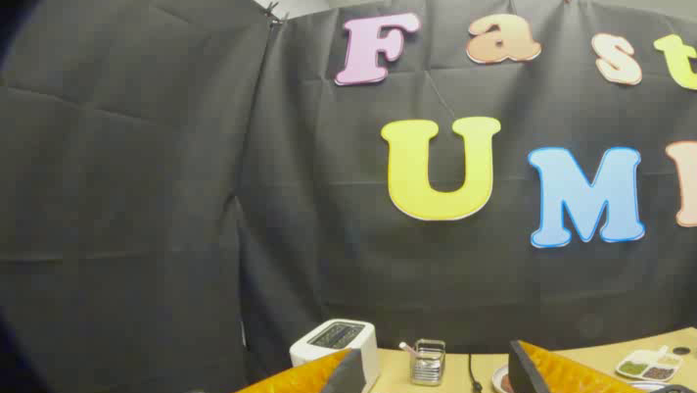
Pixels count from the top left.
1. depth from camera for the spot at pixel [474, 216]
Estimated at 811 millimeters.
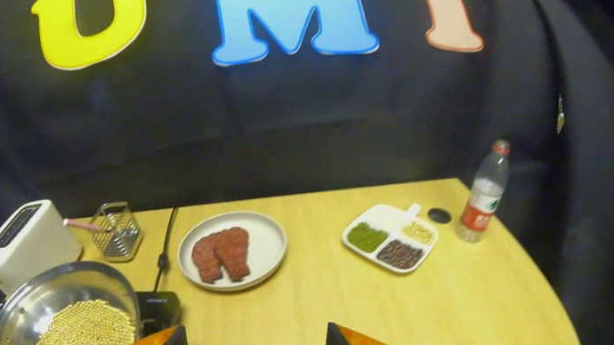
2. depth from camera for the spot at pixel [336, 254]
Estimated at 484 millimeters.
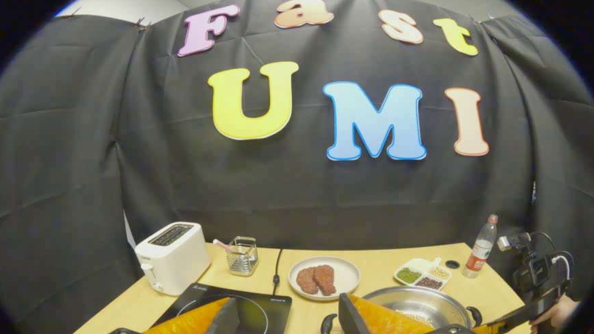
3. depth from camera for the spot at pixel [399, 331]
Estimated at 72 millimeters.
